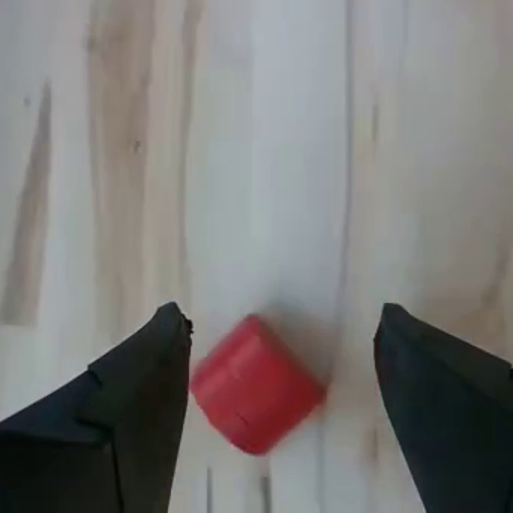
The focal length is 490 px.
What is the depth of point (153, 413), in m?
0.076
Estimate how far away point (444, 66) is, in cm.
14.7
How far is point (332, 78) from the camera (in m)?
0.158
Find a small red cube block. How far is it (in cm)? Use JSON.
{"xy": [255, 383], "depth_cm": 13.6}
